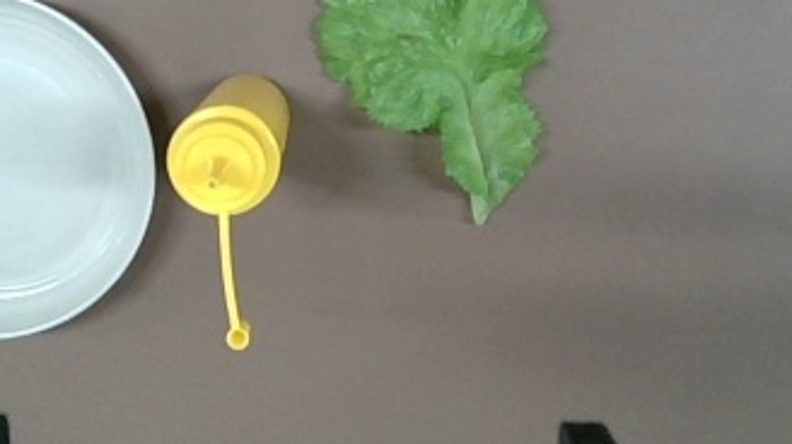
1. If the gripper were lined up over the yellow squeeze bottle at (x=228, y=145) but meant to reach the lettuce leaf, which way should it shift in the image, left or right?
right
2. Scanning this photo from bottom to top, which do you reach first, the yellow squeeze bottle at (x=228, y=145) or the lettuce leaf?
the yellow squeeze bottle
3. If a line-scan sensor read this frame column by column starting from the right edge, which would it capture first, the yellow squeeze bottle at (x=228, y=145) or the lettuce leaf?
the lettuce leaf
